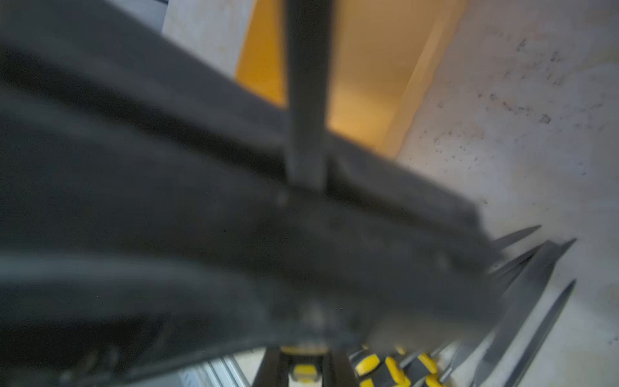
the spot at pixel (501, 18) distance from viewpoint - 15 cm
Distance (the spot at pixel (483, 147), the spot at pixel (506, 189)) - 3 cm
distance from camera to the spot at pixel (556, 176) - 13 cm
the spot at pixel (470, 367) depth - 15 cm
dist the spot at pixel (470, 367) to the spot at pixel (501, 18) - 23 cm
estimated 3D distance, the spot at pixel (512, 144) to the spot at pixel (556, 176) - 3 cm
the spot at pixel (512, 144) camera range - 14 cm
